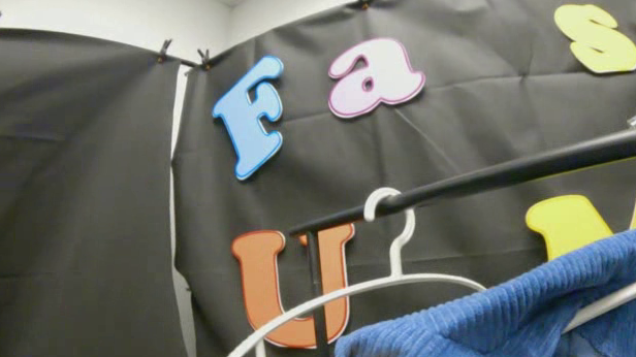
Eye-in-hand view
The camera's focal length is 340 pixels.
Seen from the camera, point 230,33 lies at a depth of 1753 mm.
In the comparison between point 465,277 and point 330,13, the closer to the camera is point 465,277.
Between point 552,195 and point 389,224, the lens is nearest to point 552,195.
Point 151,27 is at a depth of 1373 mm.
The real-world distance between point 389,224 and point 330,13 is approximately 679 mm.
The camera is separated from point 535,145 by 494 mm.
